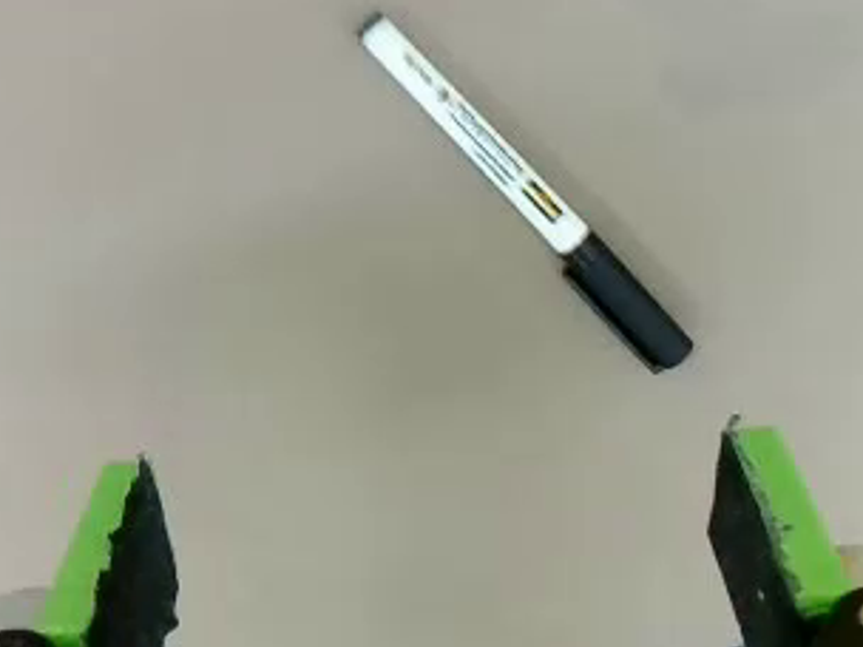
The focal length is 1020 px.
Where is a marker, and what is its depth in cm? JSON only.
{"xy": [600, 276], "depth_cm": 29.6}
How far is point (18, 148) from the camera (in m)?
0.31
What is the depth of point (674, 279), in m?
0.30
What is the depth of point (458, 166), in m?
0.30
